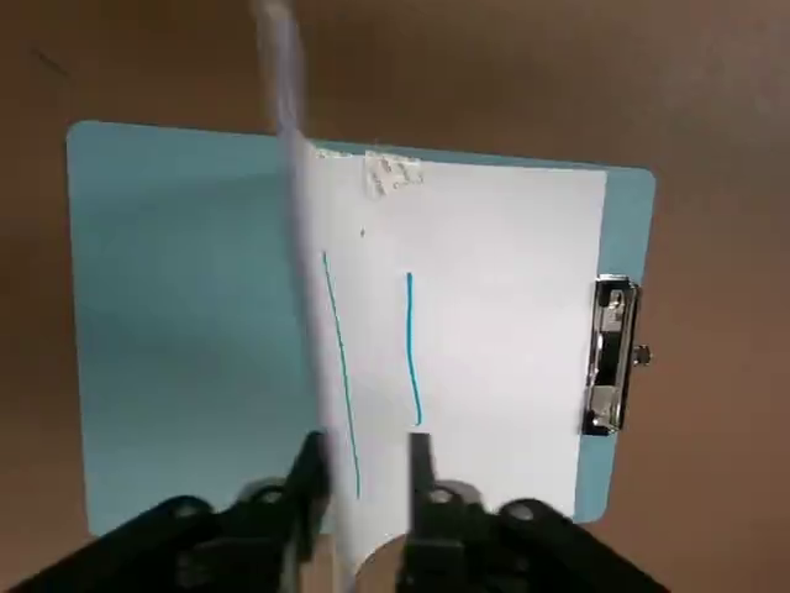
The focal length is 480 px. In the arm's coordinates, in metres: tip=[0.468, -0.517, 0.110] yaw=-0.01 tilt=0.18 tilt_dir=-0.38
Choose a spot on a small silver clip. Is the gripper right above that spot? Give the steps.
Small silver clip: at (612, 351)
Where the gripper would land: (353, 366)
Error right in the picture ≈ 0.156 m
Error up in the picture ≈ -0.004 m
Picture right, in the arm's axes = (cos(yaw), sin(yaw)) = (cos(-0.01), sin(-0.01)) = (1.000, -0.010)
Picture up, in the arm's axes = (-sin(yaw), cos(yaw)) = (0.010, 1.000)
Move = error right · picture right + error up · picture up = 0.156 · (1.000, -0.010) + (-0.004) · (0.010, 1.000) = (0.156, -0.006) m
Goal = tip + move = (0.468, -0.517) + (0.156, -0.006) = (0.624, -0.523) m
Distance to move = √(0.156² + (-0.006)²) = 0.156 m
Lined up (within 0.02 m)? 0.156 ≥ 0.02, so no
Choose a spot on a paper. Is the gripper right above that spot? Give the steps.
Paper: at (451, 287)
Where the gripper would land: (353, 366)
Error right in the picture ≈ 0.056 m
Error up in the picture ≈ 0.039 m
Picture right, in the arm's axes = (cos(yaw), sin(yaw)) = (cos(-0.01), sin(-0.01)) = (1.000, -0.010)
Picture up, in the arm's axes = (-sin(yaw), cos(yaw)) = (0.010, 1.000)
Move = error right · picture right + error up · picture up = 0.056 · (1.000, -0.010) + 0.039 · (0.010, 1.000) = (0.056, 0.038) m
Goal = tip + move = (0.468, -0.517) + (0.056, 0.038) = (0.524, -0.479) m
Distance to move = √(0.056² + 0.038²) = 0.068 m
Lined up (within 0.02 m)? 0.068 ≥ 0.02, so no
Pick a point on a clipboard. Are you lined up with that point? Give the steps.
Clipboard: at (138, 178)
Where the gripper would land: (353, 366)
Error right in the picture ≈ -0.101 m
Error up in the picture ≈ 0.096 m
Picture right, in the arm's axes = (cos(yaw), sin(yaw)) = (cos(-0.01), sin(-0.01)) = (1.000, -0.010)
Picture up, in the arm's axes = (-sin(yaw), cos(yaw)) = (0.010, 1.000)
Move = error right · picture right + error up · picture up = -0.101 · (1.000, -0.010) + 0.096 · (0.010, 1.000) = (-0.100, 0.097) m
Goal = tip + move = (0.468, -0.517) + (-0.100, 0.097) = (0.368, -0.420) m
Distance to move = √((-0.100)² + 0.097²) = 0.139 m
Lined up (within 0.02 m)? 0.139 ≥ 0.02, so no
